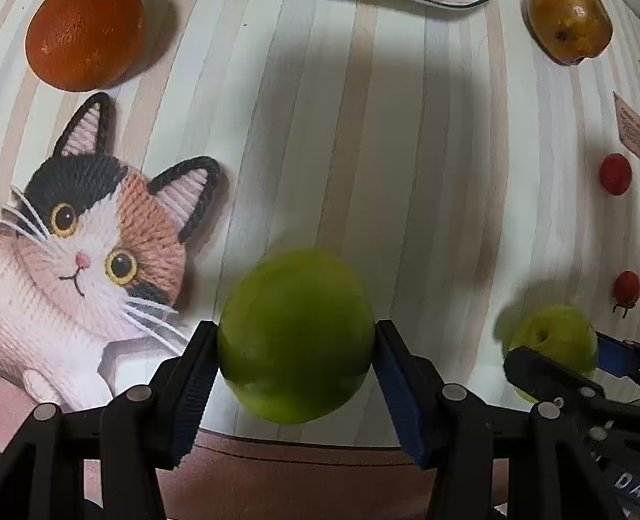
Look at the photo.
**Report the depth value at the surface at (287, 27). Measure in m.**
0.133 metres

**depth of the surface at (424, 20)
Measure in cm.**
14.5 centimetres

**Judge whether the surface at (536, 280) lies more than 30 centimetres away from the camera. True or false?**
False

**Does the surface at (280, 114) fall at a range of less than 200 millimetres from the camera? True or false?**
True

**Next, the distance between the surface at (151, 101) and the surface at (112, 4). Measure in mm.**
51 millimetres

